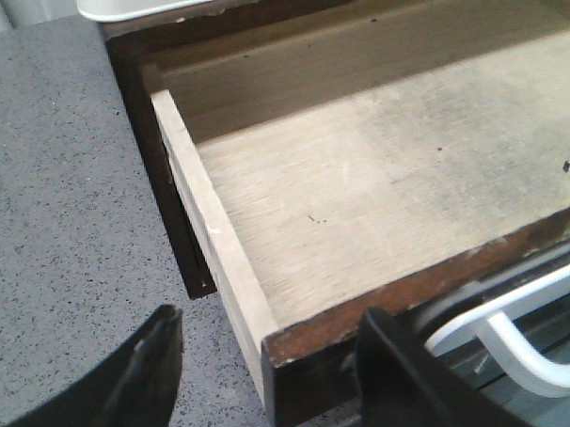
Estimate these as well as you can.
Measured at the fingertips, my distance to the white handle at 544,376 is 4 inches.
